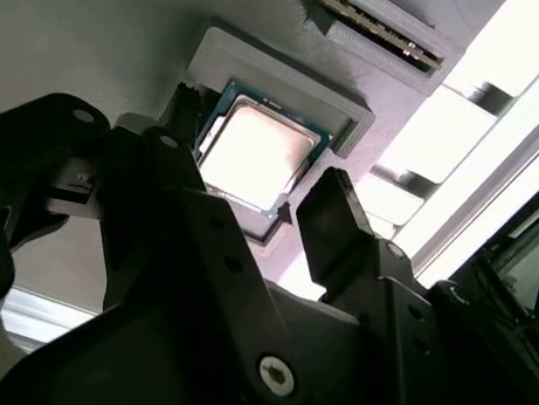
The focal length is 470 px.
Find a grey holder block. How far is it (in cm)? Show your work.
Location: (228, 54)
Edge pixels: (198, 48), (365, 131)
Size in pixels = √((365 − 198)² + (131 − 48)²) = 186 px
Actual size ≈ 5.8 cm
Distance from the camera = focal length × actual size ÷ size in pixels = 470 × 5.8 ÷ 186 = 14.7 cm
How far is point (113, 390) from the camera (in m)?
0.061
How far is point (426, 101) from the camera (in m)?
0.159
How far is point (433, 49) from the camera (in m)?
0.120
